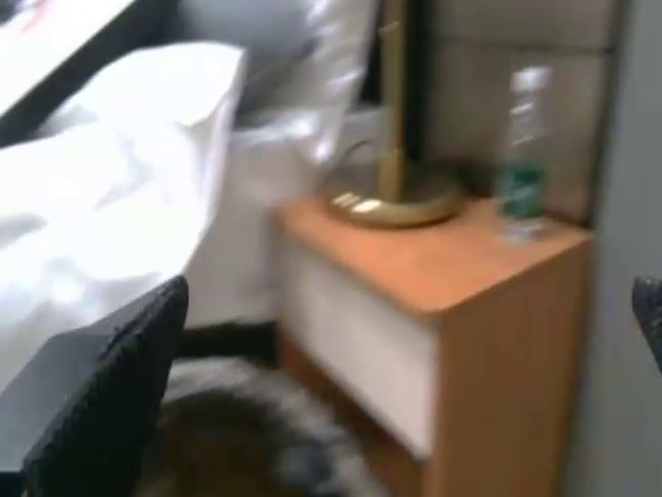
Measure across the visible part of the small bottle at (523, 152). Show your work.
Real size ≈ 5.5 cm
Edge pixels: (503, 151), (546, 154)
Size in pixels = √((546 − 503)² + (154 − 151)²) = 43 px
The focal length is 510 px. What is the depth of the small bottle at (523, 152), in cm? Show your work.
Distance = focal length × real size / size in pixels = 510 × 5.5 / 43 = 65.2 cm
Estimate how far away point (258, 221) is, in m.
0.767
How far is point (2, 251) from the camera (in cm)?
54.2
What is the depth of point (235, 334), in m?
0.819
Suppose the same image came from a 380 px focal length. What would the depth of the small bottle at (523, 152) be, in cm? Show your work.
Distance = focal length × real size / size in pixels = 380 × 5.5 / 43 = 48.6 cm
